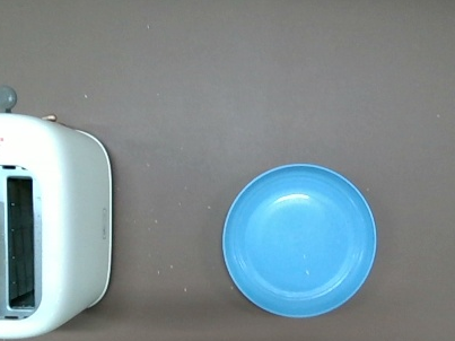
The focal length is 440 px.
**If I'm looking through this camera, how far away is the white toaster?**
Its depth is about 0.417 m.

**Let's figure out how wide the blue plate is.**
I'd say 0.198 m.

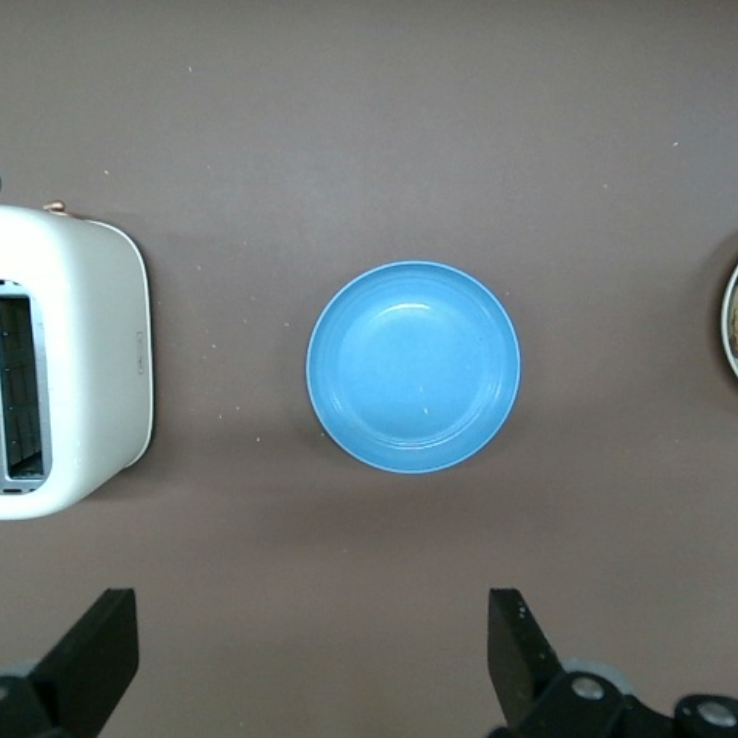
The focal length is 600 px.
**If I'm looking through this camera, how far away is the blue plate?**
Its depth is about 0.564 m.

